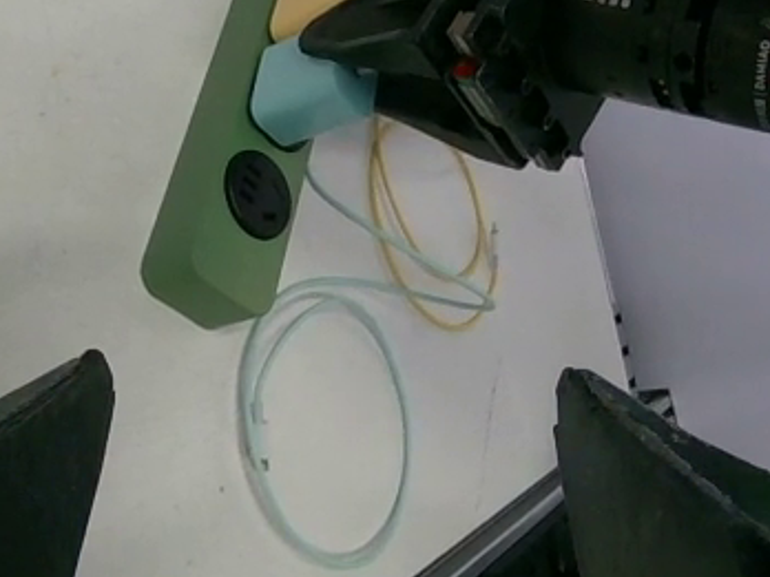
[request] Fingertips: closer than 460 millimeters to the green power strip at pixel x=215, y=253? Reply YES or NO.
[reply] YES
